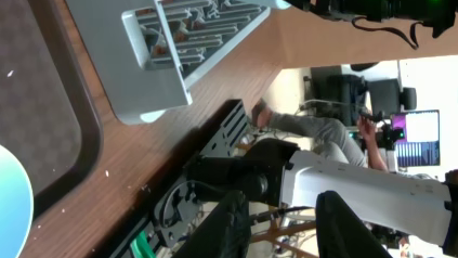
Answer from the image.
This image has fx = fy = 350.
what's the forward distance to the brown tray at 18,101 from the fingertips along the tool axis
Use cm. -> 19.2 cm
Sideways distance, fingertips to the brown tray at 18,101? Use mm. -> left 225 mm
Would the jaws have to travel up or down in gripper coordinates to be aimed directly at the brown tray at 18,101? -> down
